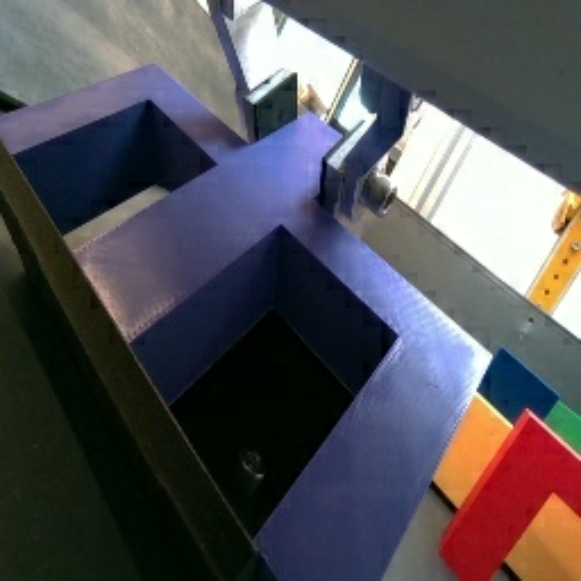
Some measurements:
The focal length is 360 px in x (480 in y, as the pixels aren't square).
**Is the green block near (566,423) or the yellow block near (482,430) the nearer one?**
The yellow block.

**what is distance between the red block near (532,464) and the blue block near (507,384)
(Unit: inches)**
2.9in.

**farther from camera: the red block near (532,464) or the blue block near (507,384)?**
The blue block.

